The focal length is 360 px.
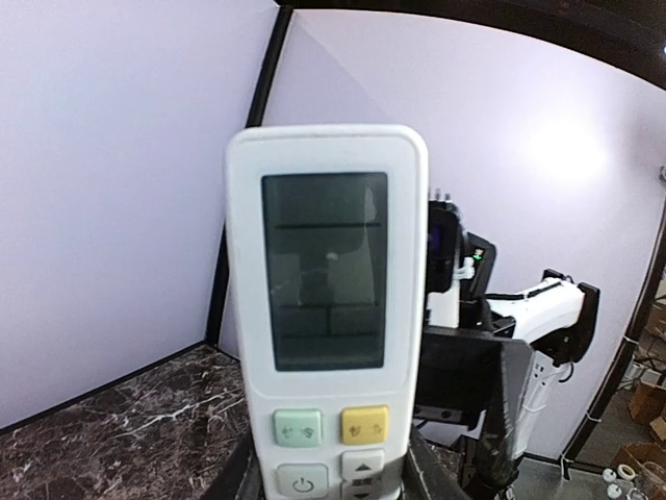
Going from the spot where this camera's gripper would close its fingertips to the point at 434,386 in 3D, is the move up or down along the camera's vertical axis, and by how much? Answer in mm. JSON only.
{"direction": "down", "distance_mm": 29}

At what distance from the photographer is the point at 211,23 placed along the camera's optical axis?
631 mm

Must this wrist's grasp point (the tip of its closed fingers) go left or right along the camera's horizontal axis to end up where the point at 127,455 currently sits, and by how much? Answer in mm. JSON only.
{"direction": "left", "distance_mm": 335}

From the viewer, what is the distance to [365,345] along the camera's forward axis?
71 millimetres

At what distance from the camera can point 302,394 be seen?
73 millimetres

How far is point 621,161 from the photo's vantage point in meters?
0.567

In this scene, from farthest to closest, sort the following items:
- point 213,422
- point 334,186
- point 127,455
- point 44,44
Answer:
point 213,422
point 127,455
point 44,44
point 334,186

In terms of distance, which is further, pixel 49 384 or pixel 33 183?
pixel 49 384

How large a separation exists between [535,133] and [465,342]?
2.166ft

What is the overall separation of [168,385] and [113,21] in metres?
0.724

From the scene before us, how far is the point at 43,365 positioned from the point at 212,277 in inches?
20.22

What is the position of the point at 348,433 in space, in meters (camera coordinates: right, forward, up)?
(0.005, 0.073, -0.041)

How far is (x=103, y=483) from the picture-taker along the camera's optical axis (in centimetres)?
39.5

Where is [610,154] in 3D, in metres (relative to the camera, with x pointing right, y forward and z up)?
(0.615, 0.577, 0.207)

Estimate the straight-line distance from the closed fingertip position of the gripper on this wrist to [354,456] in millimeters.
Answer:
19

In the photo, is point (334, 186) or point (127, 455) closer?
point (334, 186)

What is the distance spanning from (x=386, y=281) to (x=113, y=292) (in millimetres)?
707

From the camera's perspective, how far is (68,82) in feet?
1.346

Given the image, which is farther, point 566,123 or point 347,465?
point 566,123

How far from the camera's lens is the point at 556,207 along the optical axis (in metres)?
0.640

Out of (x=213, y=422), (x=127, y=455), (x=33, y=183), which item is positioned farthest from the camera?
(x=213, y=422)

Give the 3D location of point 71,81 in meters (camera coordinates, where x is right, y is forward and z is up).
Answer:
(-0.393, 0.415, 0.263)

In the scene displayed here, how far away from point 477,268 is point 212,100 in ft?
2.270

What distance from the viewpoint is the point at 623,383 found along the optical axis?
0.573 m

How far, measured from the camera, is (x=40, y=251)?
45.1 cm

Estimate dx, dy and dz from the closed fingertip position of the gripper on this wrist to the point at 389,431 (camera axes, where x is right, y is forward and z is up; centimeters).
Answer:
(1.3, -1.7, 1.2)

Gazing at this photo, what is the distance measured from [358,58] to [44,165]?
27.52 inches
